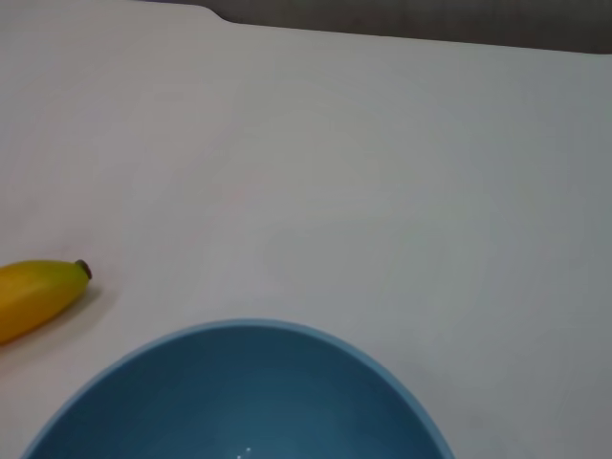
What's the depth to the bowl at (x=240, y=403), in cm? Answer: About 25.4 centimeters
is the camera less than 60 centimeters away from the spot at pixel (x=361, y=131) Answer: Yes
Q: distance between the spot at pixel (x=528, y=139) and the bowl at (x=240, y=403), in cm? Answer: About 24.8 centimeters
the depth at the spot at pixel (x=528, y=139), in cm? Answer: About 37.4 centimeters
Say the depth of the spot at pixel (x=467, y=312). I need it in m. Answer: About 0.297 meters
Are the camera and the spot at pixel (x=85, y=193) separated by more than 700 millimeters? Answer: No
